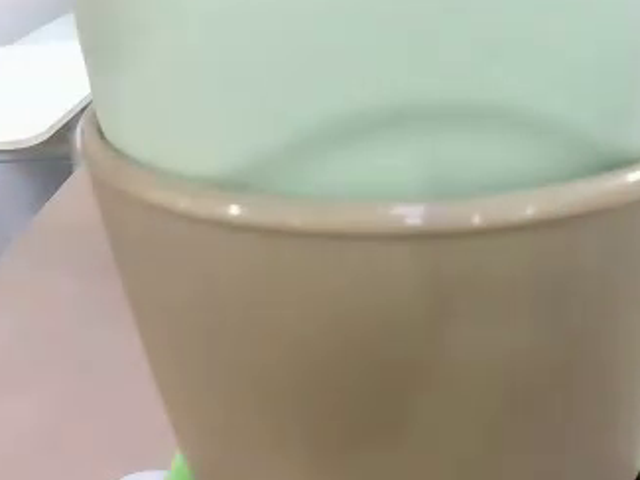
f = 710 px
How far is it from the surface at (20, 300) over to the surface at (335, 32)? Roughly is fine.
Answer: 25 inches
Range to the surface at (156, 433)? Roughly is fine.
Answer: 19 inches
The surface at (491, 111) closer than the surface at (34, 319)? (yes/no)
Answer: yes
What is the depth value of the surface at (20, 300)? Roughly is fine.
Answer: 24 inches
